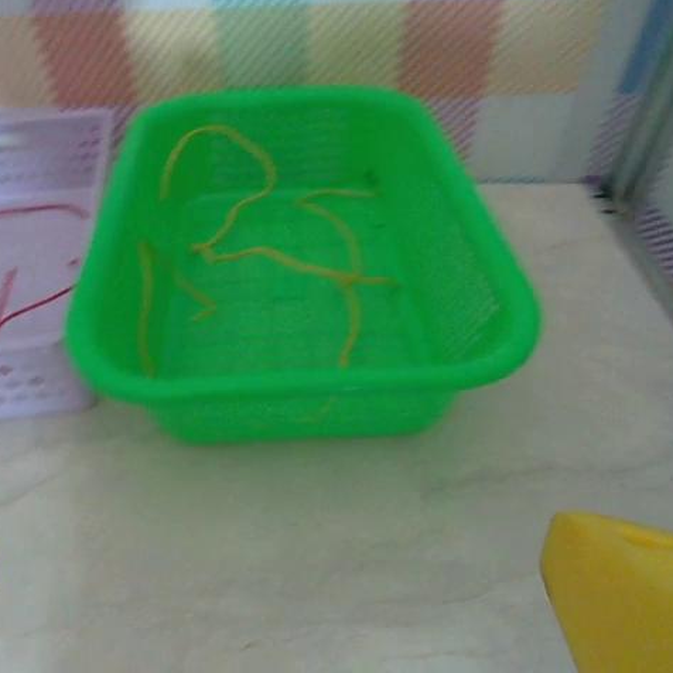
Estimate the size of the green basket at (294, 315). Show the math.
Real size ≈ 26.1 cm
Edge pixels: (82, 272), (510, 253)
Apparent size = sqrt((510 - 82)^2 + (272 - 253)^2) = 428 px
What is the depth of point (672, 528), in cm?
31.0
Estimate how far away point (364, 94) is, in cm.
52.1
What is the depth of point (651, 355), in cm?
40.2
